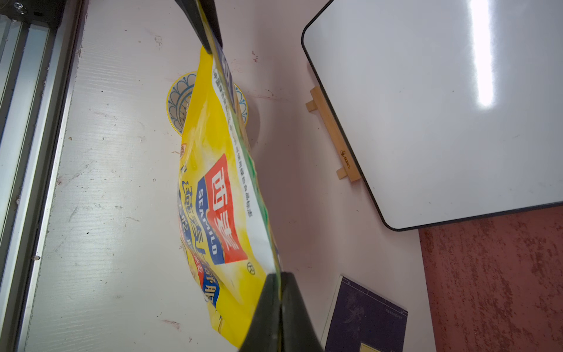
What's the depth of the whiteboard at (441,107) in this frame? Give it in inches.
Answer:
11.9
When you look at this photo, can you tell me which of the two, the bag at (213,213) or the surface at (453,245), is positioned farther away from the camera that took it?
Answer:
surface at (453,245)
does the surface at (319,307) exceed 11 inches in distance from the camera
Answer:
Yes
